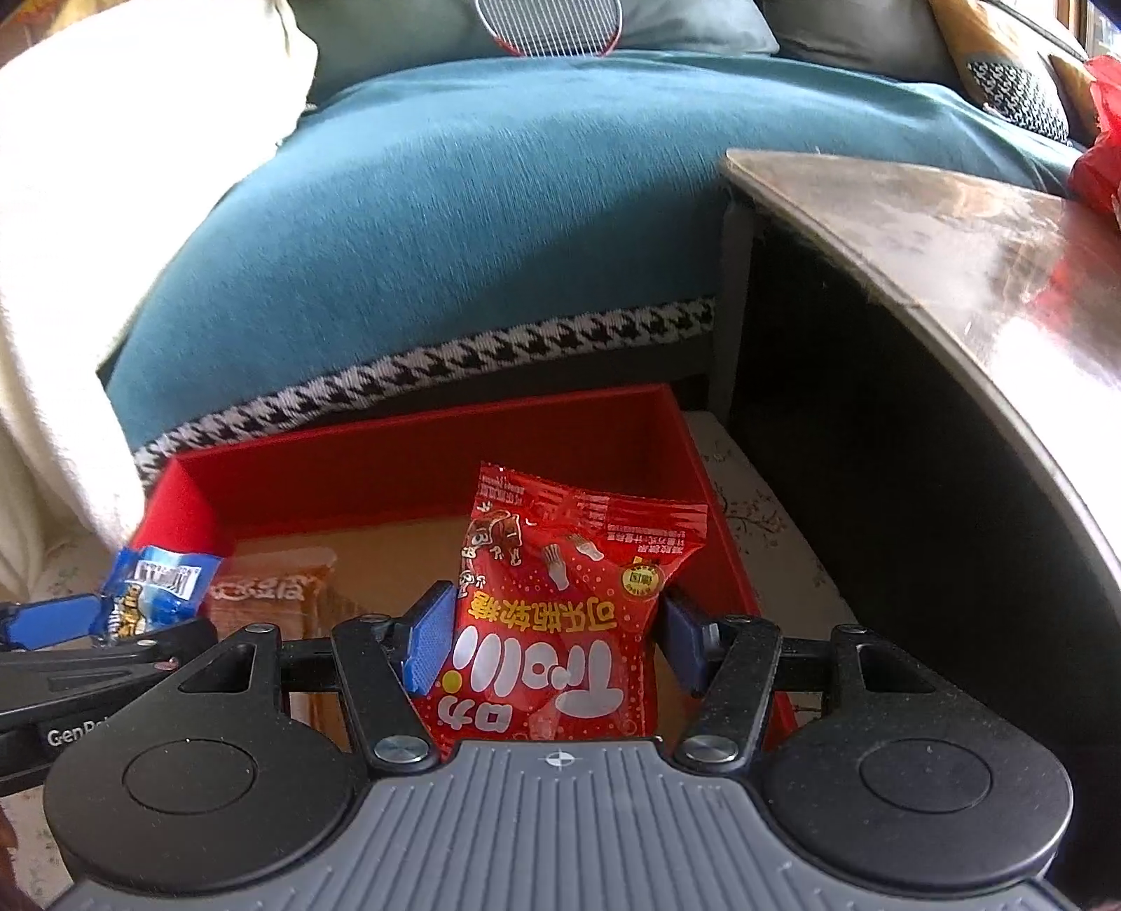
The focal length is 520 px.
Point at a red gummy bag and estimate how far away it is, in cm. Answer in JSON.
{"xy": [566, 570], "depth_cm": 12.8}
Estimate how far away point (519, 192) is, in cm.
21.9
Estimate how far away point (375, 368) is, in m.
0.24
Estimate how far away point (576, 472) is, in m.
0.28
